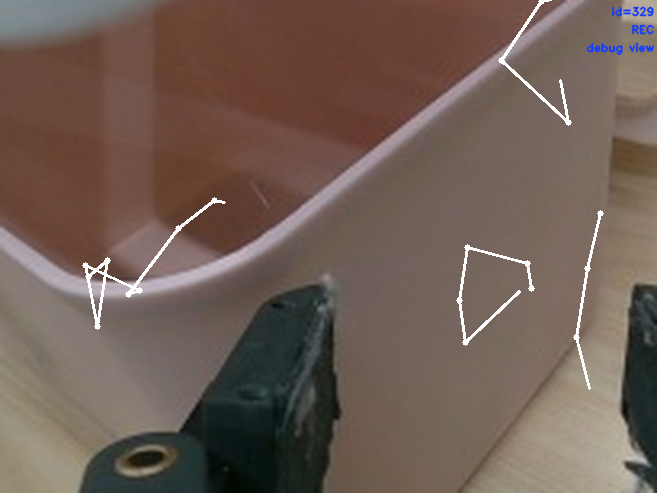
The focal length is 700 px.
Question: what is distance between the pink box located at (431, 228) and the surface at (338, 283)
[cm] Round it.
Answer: 3

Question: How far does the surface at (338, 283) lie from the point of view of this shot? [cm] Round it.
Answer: 10

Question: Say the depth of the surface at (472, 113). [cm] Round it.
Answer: 12

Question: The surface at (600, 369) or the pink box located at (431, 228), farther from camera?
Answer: surface at (600, 369)

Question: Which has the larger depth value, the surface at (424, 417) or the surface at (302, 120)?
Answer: surface at (302, 120)

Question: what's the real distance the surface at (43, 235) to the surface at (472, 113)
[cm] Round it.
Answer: 24

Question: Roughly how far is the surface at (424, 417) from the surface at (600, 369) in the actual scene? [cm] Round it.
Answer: 9

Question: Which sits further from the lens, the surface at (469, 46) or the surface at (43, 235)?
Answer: surface at (43, 235)

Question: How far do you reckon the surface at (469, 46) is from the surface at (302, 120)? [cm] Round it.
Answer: 11

